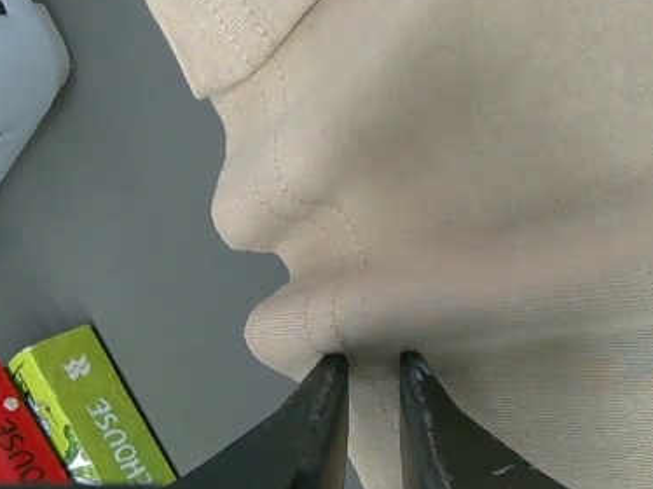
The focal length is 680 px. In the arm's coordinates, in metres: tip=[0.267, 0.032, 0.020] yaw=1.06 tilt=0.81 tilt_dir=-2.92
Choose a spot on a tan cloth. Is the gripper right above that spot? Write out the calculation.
Tan cloth: at (573, 121)
Spot straight below the gripper: (374, 369)
Offset right in the picture: about 0.040 m
Offset up in the picture: about 0.054 m
Picture right, in the arm's axes = (cos(yaw), sin(yaw)) = (cos(1.06), sin(1.06)) = (0.489, 0.872)
Picture up, in the arm's axes = (-sin(yaw), cos(yaw)) = (-0.872, 0.489)
Move = offset right * picture right + offset up * picture up = 0.040 * (0.489, 0.872) + 0.054 * (-0.872, 0.489) = (-0.028, 0.061) m
Target = tip + move = (0.267, 0.032) + (-0.028, 0.061) = (0.239, 0.093) m
Distance to move = sqrt((-0.028)^2 + 0.061^2) = 0.067 m
Lined up (within 0.02 m)? 0.067 >= 0.02, so no
